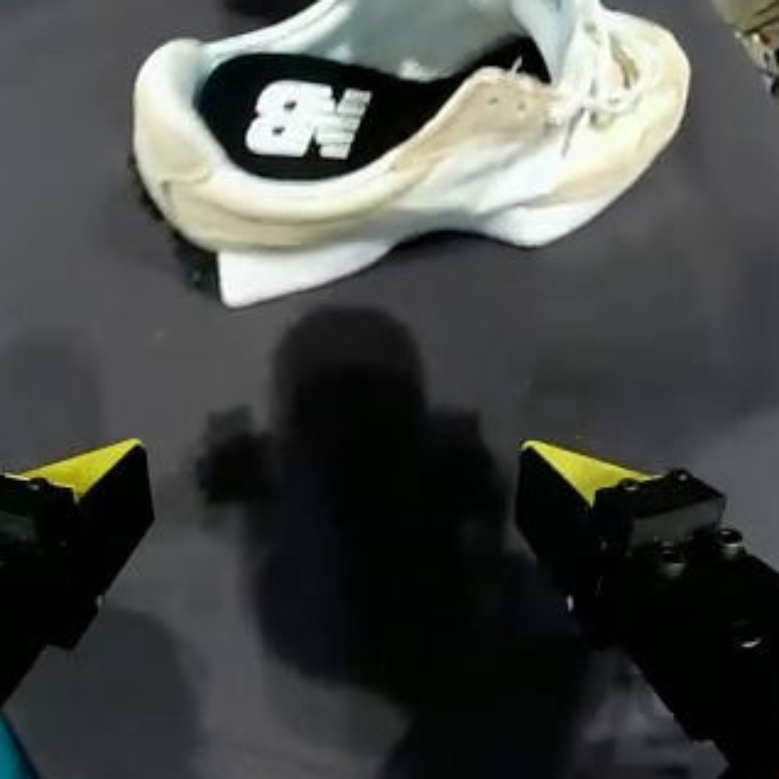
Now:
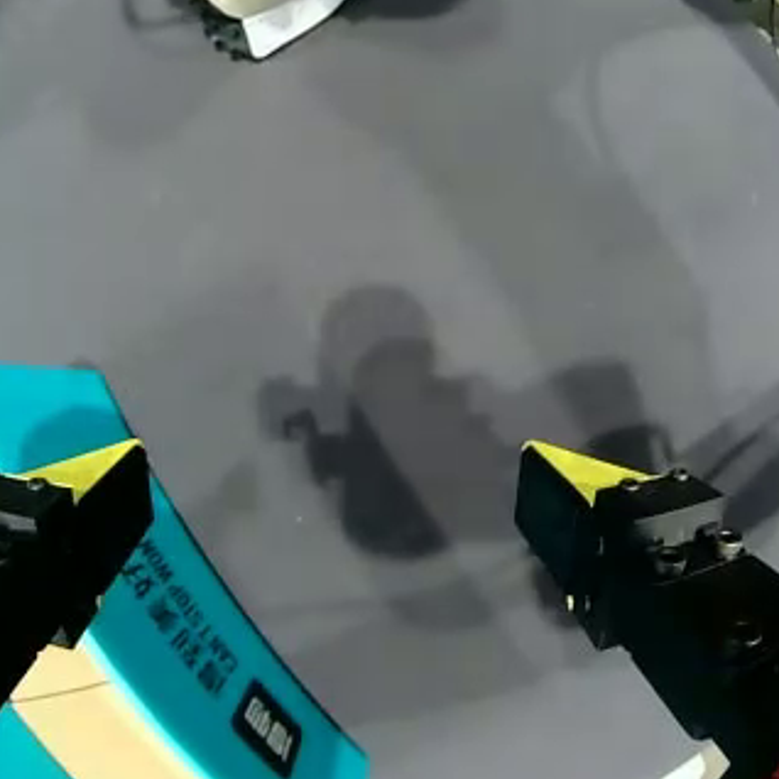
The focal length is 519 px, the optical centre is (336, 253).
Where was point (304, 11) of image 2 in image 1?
[321, 262]
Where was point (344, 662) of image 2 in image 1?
out of view
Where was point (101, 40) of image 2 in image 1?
[49, 152]
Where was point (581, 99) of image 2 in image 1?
hidden
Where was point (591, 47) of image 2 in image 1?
[702, 426]
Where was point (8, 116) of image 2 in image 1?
out of view
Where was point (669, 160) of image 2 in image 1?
hidden
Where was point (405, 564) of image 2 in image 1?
out of view
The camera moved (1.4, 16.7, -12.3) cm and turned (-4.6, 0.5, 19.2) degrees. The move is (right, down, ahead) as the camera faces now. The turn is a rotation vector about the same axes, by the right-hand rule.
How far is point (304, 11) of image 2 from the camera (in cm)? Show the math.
Same point in image 1: (321, 262)
Lens distortion: too large to triangulate
Depth by eye ≈ 35.3 cm
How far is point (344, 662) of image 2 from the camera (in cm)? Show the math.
Same point in image 1: out of view, so can't triangulate
Depth by eye ≈ 27.1 cm
